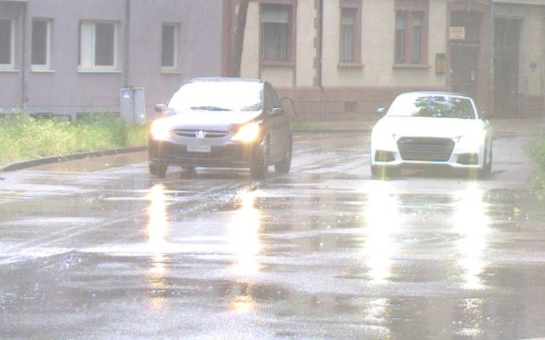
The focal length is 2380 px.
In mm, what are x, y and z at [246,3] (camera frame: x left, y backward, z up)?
(816, -73018, 5065)

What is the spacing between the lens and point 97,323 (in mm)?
13103

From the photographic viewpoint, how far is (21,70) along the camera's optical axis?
6483 cm

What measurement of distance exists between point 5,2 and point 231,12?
10.2 m

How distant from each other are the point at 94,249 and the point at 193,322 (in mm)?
5037

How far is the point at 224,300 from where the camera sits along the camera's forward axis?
567 inches

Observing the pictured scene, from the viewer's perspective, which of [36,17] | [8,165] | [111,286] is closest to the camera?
[111,286]

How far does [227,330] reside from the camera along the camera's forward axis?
42.7ft

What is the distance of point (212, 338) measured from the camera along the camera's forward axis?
1263 cm

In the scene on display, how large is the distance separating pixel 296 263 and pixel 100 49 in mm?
50561

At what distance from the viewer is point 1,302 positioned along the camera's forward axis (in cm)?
1434

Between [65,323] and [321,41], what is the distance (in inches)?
2497

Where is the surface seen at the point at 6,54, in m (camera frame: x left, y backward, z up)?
(7.13, -64.42, 3.08)

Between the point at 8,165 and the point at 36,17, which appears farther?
the point at 36,17

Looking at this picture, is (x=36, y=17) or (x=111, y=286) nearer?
(x=111, y=286)

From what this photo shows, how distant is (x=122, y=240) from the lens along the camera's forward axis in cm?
1967

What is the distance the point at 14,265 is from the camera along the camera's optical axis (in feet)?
54.6

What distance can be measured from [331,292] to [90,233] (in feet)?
16.9

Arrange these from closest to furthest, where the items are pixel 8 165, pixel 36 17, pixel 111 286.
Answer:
pixel 111 286 → pixel 8 165 → pixel 36 17

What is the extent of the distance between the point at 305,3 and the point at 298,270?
59.9 metres

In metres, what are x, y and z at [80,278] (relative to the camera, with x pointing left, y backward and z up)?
(1.24, -15.54, -0.70)

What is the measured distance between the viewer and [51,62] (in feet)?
216
